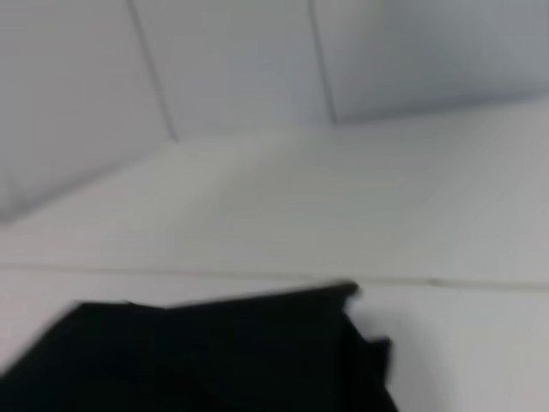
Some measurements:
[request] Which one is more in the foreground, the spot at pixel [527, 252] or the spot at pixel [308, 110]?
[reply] the spot at pixel [527, 252]
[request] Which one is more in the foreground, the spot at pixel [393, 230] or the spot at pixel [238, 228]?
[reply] the spot at pixel [393, 230]
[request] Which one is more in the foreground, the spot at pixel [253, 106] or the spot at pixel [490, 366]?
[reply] the spot at pixel [490, 366]
